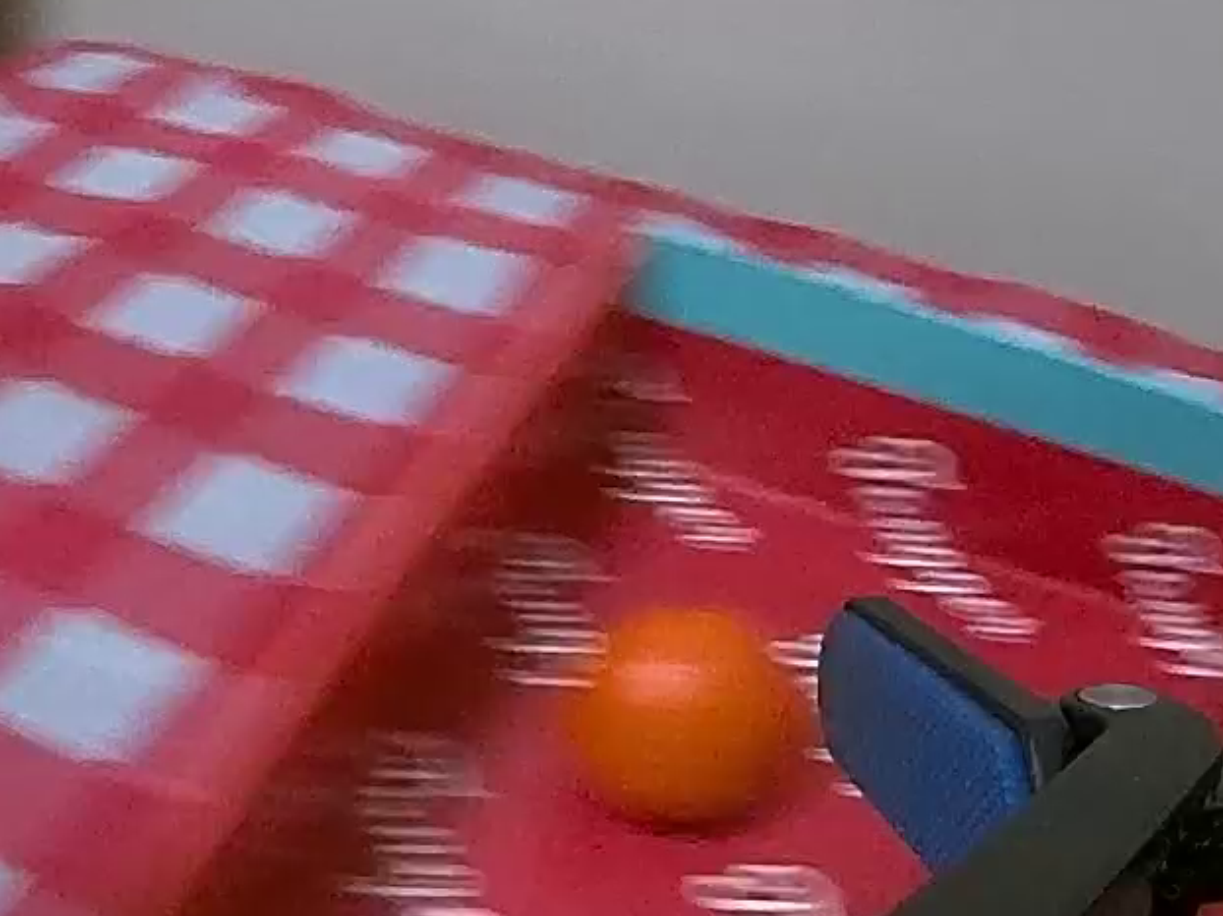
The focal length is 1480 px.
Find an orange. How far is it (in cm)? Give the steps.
Location: (691, 718)
Opposite edges: (638, 818), (742, 621)
Apparent size = sqrt((742 - 638)^2 + (818 - 621)^2) = 223 px
Actual size ≈ 3.8 cm
Depth = focal length * actual size / apparent size = 1480 * 3.8 / 223 = 25.2 cm
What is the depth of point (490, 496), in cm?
26.7
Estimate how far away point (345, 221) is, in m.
0.451
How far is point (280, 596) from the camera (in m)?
0.298
